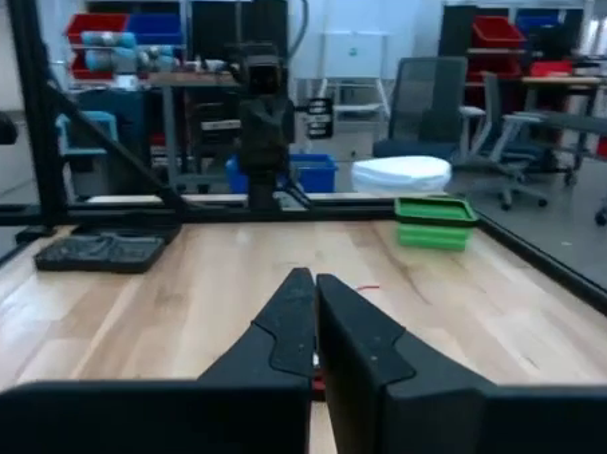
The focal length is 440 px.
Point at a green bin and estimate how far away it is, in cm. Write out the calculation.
Position in the image: (437, 218)
Endpoints: (398, 223), (476, 223)
Apparent span = 476 - 398 = 78 px
Actual span ~ 10.7 cm
Distance = focal length * actual span / apparent span = 440 * 10.7 / 78 = 60.4 cm
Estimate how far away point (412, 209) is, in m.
0.718
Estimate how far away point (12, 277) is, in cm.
55.3
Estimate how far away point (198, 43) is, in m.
4.203
